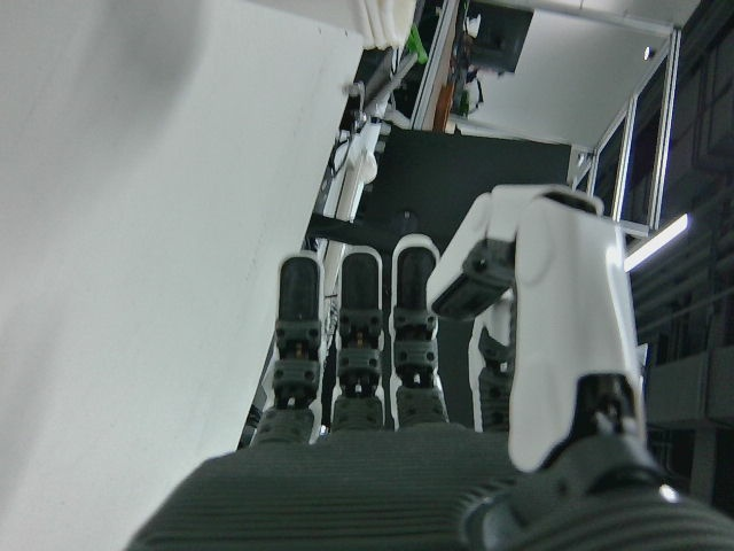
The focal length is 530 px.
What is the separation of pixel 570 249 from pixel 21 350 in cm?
23.0

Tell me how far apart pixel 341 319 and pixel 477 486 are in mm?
124

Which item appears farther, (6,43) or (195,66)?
(195,66)

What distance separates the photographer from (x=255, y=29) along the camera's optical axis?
0.377 metres

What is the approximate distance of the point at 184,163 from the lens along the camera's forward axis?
324mm

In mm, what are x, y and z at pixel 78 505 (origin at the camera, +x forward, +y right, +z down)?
(298, -163, 127)

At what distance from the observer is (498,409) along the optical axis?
18.0cm

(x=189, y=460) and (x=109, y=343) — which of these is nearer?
(x=109, y=343)

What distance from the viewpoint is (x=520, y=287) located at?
99mm

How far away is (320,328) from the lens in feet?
0.625

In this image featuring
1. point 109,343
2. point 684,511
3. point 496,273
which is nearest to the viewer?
point 684,511

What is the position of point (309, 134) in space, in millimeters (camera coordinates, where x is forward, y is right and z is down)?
(551, -62, -150)

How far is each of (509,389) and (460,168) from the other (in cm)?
78.4

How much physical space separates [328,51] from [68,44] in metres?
0.375

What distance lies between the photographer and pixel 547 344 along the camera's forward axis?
0.090 meters

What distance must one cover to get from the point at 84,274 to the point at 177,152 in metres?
0.096

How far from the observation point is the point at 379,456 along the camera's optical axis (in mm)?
97

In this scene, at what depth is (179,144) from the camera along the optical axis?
313 millimetres

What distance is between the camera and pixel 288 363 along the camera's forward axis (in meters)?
0.186

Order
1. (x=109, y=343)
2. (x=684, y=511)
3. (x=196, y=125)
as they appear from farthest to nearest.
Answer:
(x=196, y=125) > (x=109, y=343) > (x=684, y=511)

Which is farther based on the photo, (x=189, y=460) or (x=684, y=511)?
(x=189, y=460)

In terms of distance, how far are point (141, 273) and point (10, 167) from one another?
11.4cm

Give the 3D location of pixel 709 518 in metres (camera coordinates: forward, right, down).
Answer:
(0.066, 0.042, 0.030)
